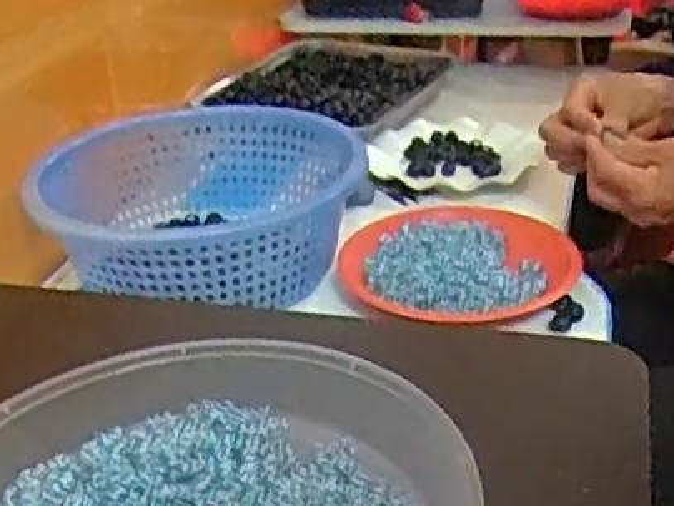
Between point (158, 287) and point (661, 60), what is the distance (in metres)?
1.66

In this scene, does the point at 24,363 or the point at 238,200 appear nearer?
the point at 24,363

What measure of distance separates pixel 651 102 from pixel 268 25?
2.576 ft

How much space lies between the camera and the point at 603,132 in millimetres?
807

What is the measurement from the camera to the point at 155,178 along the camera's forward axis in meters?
0.96

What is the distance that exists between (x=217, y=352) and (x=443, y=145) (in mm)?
646

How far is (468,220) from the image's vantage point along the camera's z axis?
2.840 feet

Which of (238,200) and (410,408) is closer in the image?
(410,408)

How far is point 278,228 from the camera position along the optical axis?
0.71 metres

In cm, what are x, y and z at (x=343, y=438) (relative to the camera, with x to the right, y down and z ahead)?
(0.3, 8.9, 46.0)

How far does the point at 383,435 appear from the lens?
1.471 ft

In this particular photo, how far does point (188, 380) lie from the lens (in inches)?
19.53

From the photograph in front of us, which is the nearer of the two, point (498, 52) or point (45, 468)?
point (45, 468)

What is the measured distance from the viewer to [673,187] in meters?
0.74

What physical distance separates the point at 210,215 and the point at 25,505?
54.7 centimetres

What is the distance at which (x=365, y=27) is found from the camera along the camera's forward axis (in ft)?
4.57

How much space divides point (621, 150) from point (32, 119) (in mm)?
577

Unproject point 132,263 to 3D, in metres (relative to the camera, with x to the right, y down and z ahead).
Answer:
(-0.154, 0.008, 0.723)

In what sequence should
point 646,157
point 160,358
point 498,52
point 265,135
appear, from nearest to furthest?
1. point 160,358
2. point 646,157
3. point 265,135
4. point 498,52

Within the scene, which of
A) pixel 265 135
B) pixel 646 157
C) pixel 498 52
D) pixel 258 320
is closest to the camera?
pixel 258 320

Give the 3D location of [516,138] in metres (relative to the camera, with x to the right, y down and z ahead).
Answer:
(0.195, -0.124, 1.034)

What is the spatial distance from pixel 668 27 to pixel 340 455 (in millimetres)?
1713

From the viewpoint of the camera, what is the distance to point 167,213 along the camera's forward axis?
96.5cm
